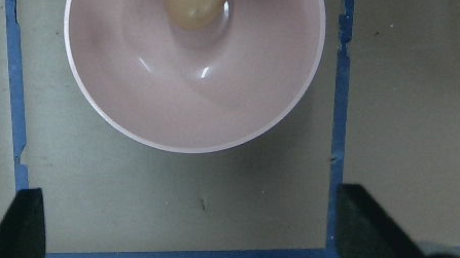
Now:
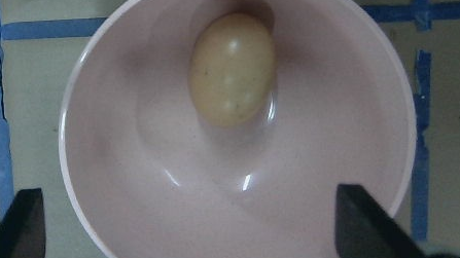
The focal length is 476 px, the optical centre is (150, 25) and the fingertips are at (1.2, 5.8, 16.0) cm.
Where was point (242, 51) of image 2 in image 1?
out of view
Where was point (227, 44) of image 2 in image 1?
out of view
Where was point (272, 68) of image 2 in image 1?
out of view
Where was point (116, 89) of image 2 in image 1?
out of view
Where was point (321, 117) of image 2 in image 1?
[263, 26]
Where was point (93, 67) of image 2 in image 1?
out of view
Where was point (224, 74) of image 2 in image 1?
out of view
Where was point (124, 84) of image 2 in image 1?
out of view
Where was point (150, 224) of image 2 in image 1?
[130, 97]
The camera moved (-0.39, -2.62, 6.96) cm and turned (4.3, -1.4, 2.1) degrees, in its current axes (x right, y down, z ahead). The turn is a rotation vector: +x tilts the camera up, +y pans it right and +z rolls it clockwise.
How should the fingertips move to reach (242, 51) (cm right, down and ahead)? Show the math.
Match in image 1: out of view, so can't triangulate
Estimated depth ≈ 22.7 cm
Right of the camera = (x - centre x) · depth / focal length = (242 - 150) · 22.7 / 476 = 4.4 cm
Down from the camera = (y - centre y) · depth / focal length = (51 - 25) · 22.7 / 476 = 1.2 cm
From the fingertips = (right, down, depth) - fingertips = (4.4, 1.2, 22.7) - (1.2, 5.8, 16.0) = (3.2, -4.6, 6.7) cm
Would the fingertips close on that exact spot? no
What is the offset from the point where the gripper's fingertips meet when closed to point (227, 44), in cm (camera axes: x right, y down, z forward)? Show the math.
Match in image 1: out of view, so can't triangulate
Estimated depth ≈ 22.8 cm
Right of the camera = (x - centre x) · depth / focal length = (227 - 150) · 22.8 / 476 = 3.7 cm
Down from the camera = (y - centre y) · depth / focal length = (44 - 25) · 22.8 / 476 = 0.9 cm
From the fingertips = (right, down, depth) - fingertips = (3.7, 0.9, 22.8) - (1.2, 5.8, 16.0) = (2.5, -4.9, 6.8) cm
Would the fingertips close on that exact spot? no
